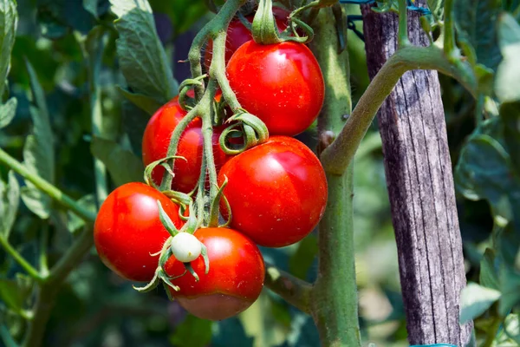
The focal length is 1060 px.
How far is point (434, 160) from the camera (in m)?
0.656
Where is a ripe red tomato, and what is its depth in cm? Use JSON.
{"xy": [276, 192], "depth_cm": 57.6}
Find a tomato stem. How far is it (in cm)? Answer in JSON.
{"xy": [383, 90], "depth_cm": 58.0}
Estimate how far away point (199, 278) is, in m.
0.574
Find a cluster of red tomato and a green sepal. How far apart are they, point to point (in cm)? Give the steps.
Cluster of red tomato: pixel (250, 188), depth ≈ 57.6 cm
Green sepal: pixel (247, 130), depth ≈ 58.5 cm
Gap across the image ≈ 3.2 cm
Depth gap = 58.5 - 57.6 = 0.9 cm
Straight-line distance = √(gap across the image² + depth gap²) = √(3.2² + 0.9²) = 3.3 cm
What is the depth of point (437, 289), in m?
0.646
